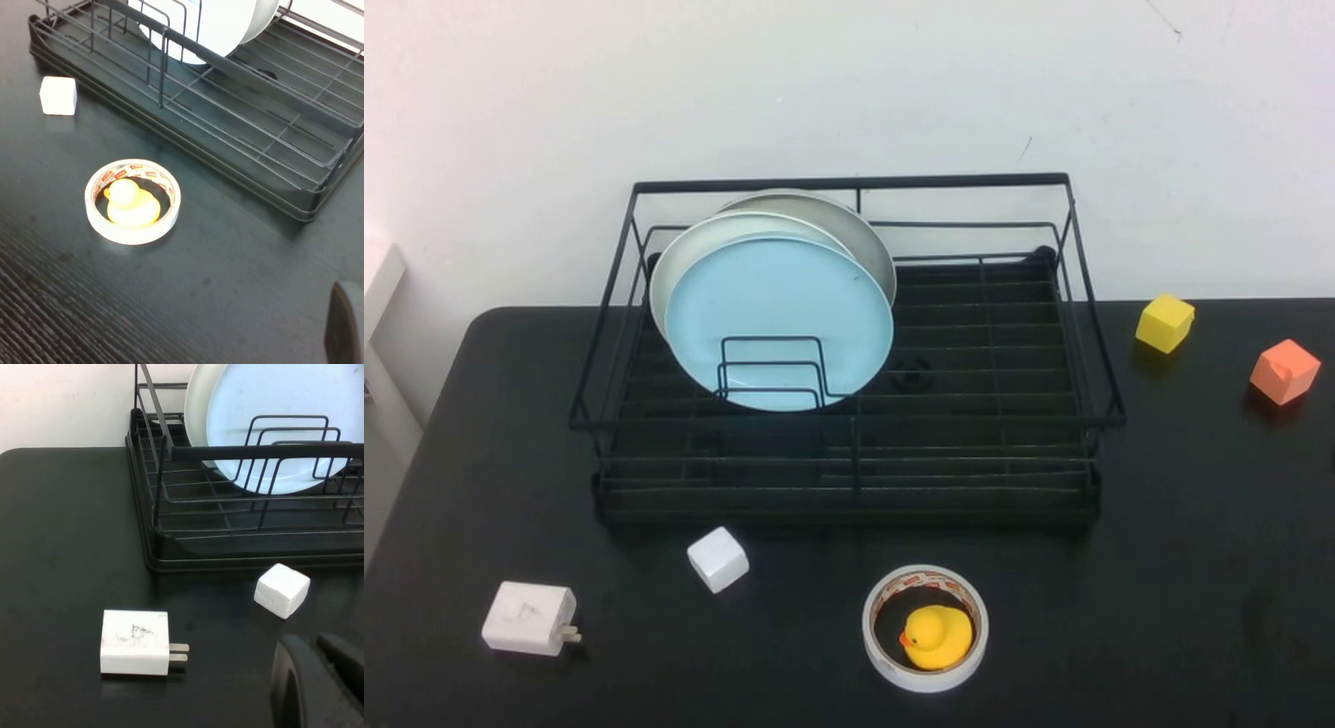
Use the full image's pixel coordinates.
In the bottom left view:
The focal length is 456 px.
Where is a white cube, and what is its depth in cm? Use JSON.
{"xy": [280, 588], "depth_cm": 41.7}
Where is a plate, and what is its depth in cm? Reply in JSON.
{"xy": [271, 409], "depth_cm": 54.3}
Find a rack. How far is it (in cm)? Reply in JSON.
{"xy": [233, 554], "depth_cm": 46.9}
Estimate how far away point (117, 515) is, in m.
0.558
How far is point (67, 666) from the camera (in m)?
0.381
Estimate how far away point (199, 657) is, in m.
0.388
